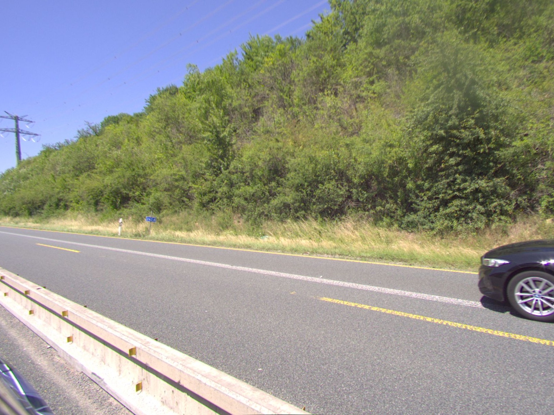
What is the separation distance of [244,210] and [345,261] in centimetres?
1009

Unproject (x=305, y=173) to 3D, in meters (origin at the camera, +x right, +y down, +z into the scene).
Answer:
(1.27, -1.48, 15.22)

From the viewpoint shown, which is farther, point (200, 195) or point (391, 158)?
point (200, 195)

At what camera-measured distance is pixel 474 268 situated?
785cm

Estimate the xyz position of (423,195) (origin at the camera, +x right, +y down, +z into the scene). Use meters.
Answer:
(5.13, -0.40, 11.90)

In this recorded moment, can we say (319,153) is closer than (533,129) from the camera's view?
No

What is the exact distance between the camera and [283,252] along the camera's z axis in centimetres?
1181

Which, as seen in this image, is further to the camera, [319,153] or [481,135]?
[319,153]

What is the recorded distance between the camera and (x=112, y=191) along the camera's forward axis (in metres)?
28.2

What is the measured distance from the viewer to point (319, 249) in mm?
11254

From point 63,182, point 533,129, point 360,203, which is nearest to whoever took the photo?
point 533,129

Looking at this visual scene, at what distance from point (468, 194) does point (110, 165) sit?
1136 inches

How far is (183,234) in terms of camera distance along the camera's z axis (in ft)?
60.1

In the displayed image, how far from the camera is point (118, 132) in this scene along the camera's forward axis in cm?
4712

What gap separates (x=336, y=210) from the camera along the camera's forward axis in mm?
14485

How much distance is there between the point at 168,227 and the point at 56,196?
24.1 metres

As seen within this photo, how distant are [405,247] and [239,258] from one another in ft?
17.4

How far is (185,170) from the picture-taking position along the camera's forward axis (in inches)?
971

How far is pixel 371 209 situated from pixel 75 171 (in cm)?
3944

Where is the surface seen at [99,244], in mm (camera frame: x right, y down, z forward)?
(-8061, 1651, 16005)

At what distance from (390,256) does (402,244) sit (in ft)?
6.64

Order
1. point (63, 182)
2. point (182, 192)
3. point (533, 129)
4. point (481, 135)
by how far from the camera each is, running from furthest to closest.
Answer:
point (63, 182) → point (182, 192) → point (533, 129) → point (481, 135)

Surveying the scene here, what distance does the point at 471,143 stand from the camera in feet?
35.1
